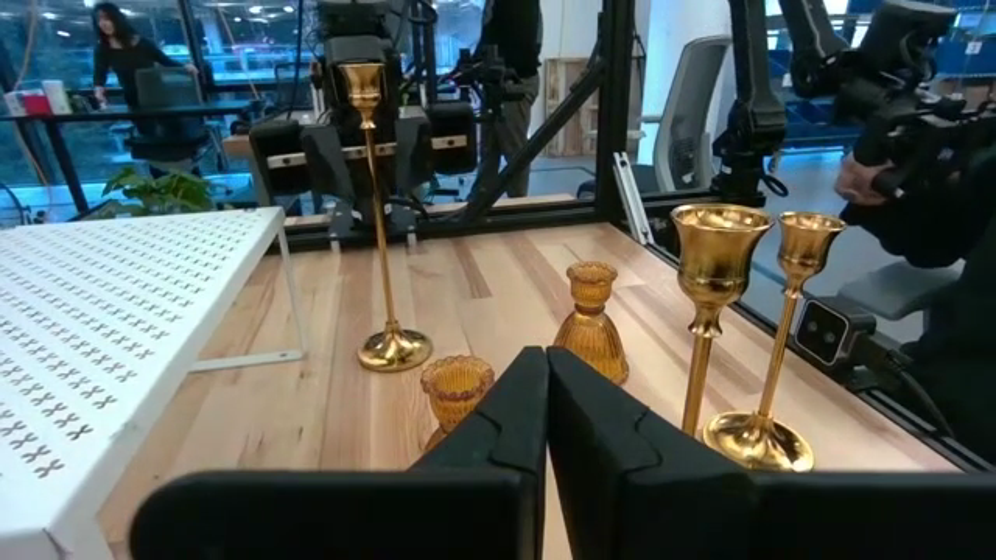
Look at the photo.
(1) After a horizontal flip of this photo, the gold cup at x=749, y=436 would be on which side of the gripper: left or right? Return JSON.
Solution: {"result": "left"}
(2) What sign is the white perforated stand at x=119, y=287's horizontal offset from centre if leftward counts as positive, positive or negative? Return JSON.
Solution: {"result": "positive"}
